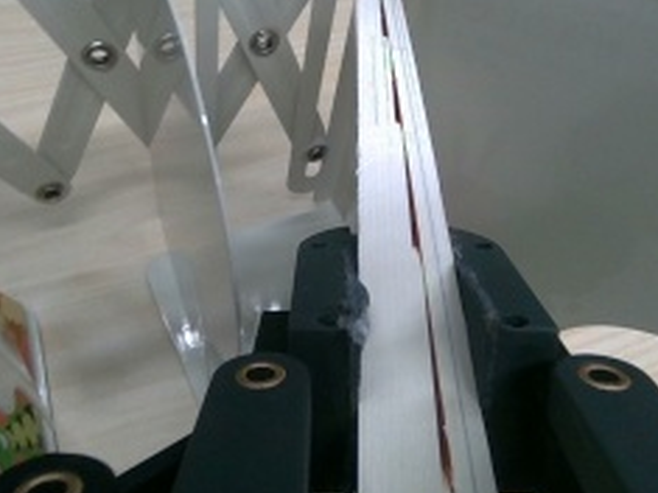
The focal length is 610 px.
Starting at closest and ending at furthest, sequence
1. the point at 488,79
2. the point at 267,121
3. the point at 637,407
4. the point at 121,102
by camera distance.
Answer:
the point at 637,407 < the point at 488,79 < the point at 121,102 < the point at 267,121

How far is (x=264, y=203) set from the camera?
0.27 metres

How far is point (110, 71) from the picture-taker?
0.538 feet

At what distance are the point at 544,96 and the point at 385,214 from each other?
0.06 m

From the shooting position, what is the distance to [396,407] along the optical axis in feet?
0.25

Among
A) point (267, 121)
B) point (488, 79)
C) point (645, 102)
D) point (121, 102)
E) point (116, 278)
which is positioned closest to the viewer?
point (645, 102)

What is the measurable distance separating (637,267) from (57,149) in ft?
0.55

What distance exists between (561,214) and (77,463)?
12.2cm

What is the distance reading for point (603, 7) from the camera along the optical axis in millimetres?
102

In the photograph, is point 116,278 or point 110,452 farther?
point 116,278

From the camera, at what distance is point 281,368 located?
7.3 centimetres

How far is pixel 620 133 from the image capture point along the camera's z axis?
11.9 cm

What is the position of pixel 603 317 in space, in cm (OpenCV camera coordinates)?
(6.8, 1.8, 14.8)

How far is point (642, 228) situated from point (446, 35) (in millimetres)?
72

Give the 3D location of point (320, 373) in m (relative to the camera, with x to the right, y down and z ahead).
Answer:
(-0.001, 0.016, 0.077)

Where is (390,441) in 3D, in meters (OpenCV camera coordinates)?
(0.007, 0.023, 0.073)

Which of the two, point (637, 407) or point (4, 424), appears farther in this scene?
point (4, 424)

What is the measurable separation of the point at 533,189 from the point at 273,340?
9.6 cm

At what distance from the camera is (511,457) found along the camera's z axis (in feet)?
0.26

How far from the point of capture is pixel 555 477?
72mm

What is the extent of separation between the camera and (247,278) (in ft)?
0.80

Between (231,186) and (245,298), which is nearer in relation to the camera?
(245,298)

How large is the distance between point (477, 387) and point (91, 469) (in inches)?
1.87
